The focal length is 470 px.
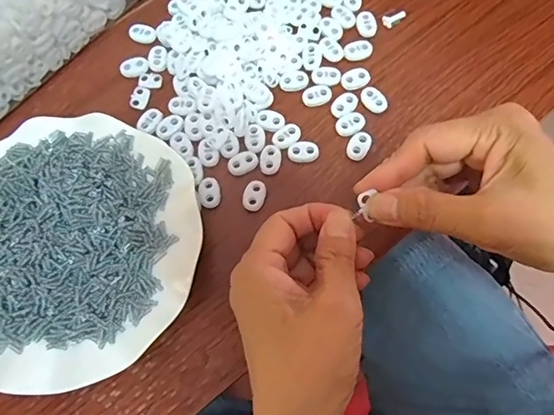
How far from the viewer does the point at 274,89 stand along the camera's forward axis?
367 millimetres

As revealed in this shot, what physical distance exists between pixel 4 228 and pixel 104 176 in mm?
73

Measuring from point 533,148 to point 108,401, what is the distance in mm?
290

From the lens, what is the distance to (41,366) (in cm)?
29.4

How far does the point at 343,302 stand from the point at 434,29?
264 mm

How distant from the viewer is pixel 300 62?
1.221 feet

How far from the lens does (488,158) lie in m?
0.23

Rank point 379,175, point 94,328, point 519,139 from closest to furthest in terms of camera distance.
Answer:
point 519,139 → point 379,175 → point 94,328

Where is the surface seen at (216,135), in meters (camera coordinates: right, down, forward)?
(-0.046, -0.054, 0.354)

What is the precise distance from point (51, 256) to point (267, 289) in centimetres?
16.8

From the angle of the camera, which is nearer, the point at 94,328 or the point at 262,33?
the point at 94,328

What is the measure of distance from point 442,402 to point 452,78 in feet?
0.89

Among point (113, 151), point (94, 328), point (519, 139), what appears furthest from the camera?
point (113, 151)

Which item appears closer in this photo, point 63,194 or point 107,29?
point 63,194

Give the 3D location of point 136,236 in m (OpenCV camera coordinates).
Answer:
(-0.096, 0.020, 0.322)

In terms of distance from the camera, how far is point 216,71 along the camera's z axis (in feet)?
1.20

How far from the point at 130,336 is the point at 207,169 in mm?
128

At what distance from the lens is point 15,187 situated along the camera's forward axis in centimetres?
32.6

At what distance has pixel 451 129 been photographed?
0.782 ft

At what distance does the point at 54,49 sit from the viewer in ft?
1.20

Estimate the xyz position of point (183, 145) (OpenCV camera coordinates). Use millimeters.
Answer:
(-70, -47, 354)

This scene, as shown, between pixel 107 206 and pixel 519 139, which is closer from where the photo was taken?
pixel 519 139

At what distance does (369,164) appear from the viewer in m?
0.35
